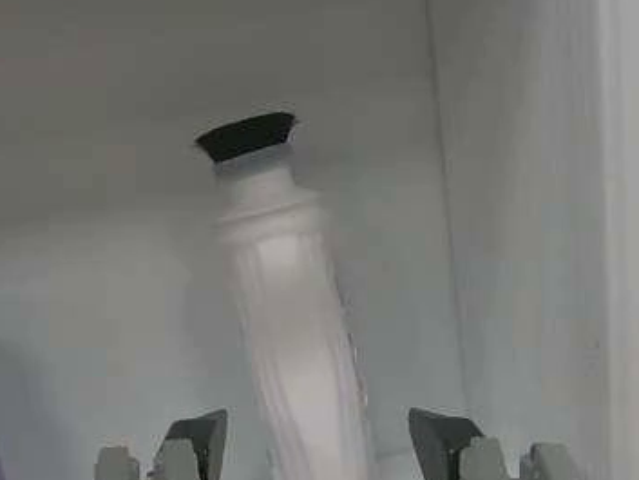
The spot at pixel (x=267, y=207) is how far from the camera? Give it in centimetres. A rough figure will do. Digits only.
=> 22
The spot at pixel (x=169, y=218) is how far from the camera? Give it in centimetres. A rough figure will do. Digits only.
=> 26
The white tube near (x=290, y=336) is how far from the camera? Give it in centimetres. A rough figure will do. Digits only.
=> 22
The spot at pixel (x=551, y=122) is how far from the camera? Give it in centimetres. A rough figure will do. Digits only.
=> 20
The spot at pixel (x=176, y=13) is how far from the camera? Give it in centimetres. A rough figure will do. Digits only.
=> 25
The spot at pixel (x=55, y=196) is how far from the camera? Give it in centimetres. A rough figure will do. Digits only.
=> 25
